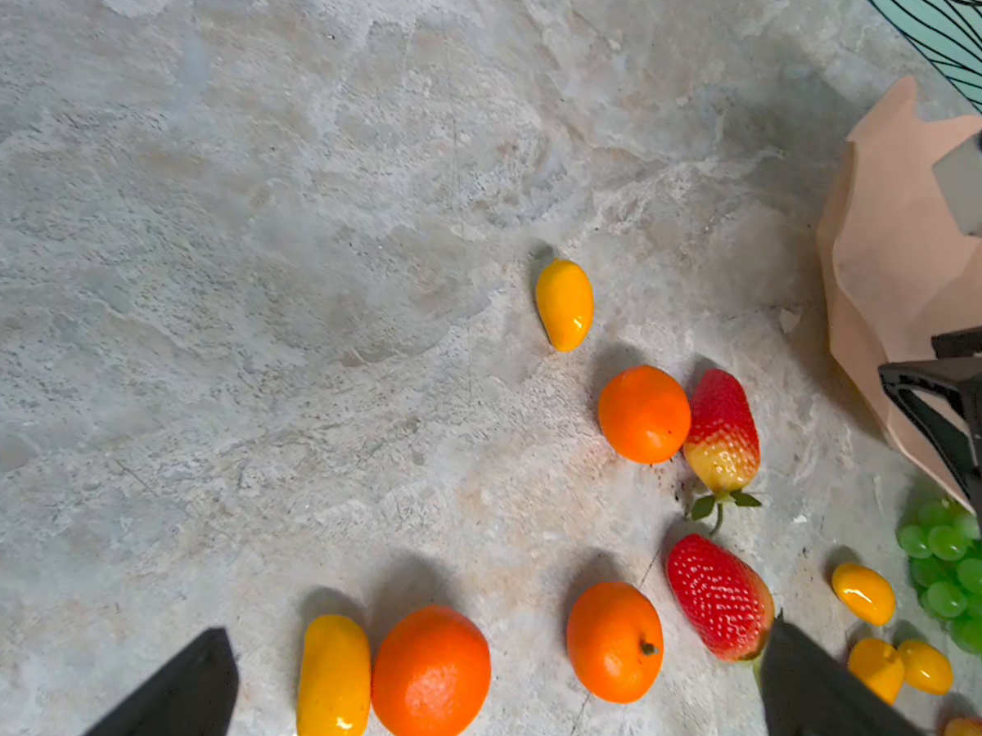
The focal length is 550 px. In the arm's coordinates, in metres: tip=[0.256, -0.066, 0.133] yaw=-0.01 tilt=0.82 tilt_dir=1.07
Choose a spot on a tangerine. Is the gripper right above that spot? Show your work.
Tangerine: at (432, 679)
Going straight down, the gripper lands at: (347, 551)
Offset right in the picture ≈ 0.025 m
Offset up in the picture ≈ -0.036 m
Picture right, in the arm's axes = (cos(yaw), sin(yaw)) = (cos(-0.01), sin(-0.01)) = (1.000, -0.010)
Picture up, in the arm's axes = (-sin(yaw), cos(yaw)) = (0.010, 1.000)
Move = offset right × picture right + offset up × picture up = 0.025 × (1.000, -0.010) + (-0.036) × (0.010, 1.000) = (0.025, -0.036) m
Target = tip + move = (0.256, -0.066) + (0.025, -0.036) = (0.281, -0.102) m
Distance to move = √(0.025² + (-0.036)²) = 0.044 m
Lined up (within 0.02 m)? 0.044 ≥ 0.02, so no
